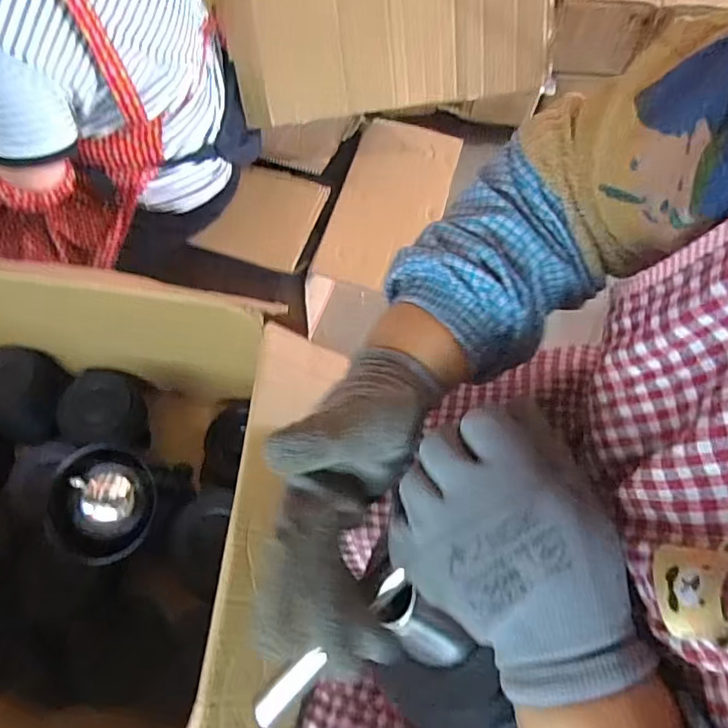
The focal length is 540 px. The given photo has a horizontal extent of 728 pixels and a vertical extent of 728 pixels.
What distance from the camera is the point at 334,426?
251mm

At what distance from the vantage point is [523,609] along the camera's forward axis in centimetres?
24.2

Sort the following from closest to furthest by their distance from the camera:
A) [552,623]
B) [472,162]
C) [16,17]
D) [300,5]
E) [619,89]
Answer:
1. [552,623]
2. [619,89]
3. [16,17]
4. [300,5]
5. [472,162]

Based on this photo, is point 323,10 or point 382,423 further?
point 323,10

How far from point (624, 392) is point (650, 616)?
0.101m

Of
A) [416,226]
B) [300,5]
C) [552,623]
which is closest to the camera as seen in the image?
[552,623]

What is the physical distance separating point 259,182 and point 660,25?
1.022 m

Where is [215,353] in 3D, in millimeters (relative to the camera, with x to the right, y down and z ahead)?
(-207, -17, 737)

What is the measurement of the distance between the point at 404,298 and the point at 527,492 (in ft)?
0.454

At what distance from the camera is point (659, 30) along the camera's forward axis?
1.270 m

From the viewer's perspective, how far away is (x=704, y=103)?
0.783 ft

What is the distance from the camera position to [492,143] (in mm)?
1664

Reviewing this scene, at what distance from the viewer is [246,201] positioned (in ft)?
3.430

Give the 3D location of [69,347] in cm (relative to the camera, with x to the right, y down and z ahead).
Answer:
(-46.5, -2.9, 82.0)

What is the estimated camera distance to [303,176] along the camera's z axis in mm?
1101

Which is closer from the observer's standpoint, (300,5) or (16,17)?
(16,17)

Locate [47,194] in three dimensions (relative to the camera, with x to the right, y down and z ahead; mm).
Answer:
(-476, -256, 765)

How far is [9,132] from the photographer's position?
25.93 inches

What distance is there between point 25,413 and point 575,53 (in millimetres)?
1406

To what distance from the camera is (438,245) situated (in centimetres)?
32.9

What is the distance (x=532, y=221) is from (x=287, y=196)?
83.1 centimetres

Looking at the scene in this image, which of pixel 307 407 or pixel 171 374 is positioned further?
pixel 171 374

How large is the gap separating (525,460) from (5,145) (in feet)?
2.521
